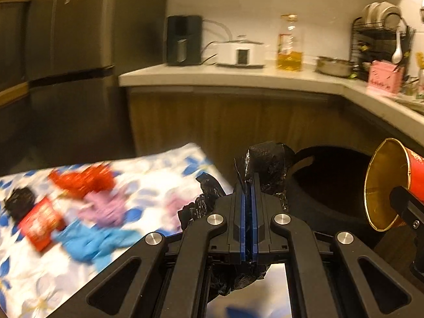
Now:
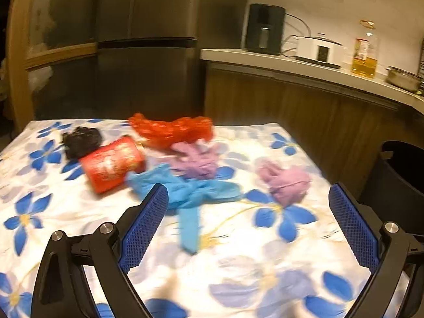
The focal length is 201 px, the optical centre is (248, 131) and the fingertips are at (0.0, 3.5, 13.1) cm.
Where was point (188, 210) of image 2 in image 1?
[101, 259]
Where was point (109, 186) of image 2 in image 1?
[44, 245]
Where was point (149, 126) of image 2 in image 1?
[64, 181]
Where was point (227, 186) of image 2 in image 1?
[129, 233]
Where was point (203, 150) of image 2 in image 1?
[112, 195]
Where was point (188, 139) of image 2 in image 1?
[96, 188]
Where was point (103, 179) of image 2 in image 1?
[36, 240]
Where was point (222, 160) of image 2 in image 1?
[131, 201]
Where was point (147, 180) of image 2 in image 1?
[66, 236]
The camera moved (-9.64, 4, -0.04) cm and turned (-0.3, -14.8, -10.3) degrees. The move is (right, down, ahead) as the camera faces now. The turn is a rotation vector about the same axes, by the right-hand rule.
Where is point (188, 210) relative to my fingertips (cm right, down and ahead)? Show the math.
Match in image 1: (101, 259)
Lens distortion: too large to triangulate
Depth ≈ 21.0 cm
Right of the camera ≈ -6.9 cm
Down from the camera ≈ 9.0 cm
Offset = (right, down, depth) - fingertips = (-6.9, 9.0, 21.0) - (0.0, 3.5, 13.1) = (-6.9, 5.5, 7.9) cm
Would the fingertips close on that exact spot? no
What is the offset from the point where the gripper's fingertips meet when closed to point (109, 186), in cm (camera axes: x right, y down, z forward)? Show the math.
Match in image 1: (44, 245)
Lens distortion: too large to triangulate
Depth ≈ 21.0 cm
Right of the camera ≈ -18.3 cm
Down from the camera ≈ 7.2 cm
Offset = (right, down, depth) - fingertips = (-18.3, 7.2, 21.0) - (0.0, 3.5, 13.1) = (-18.3, 3.7, 7.9) cm
Would the fingertips close on that exact spot? no
